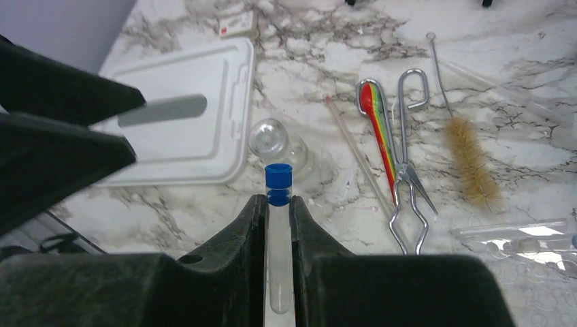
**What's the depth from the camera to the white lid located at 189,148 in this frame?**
40 cm

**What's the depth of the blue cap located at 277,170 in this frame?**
14 cm

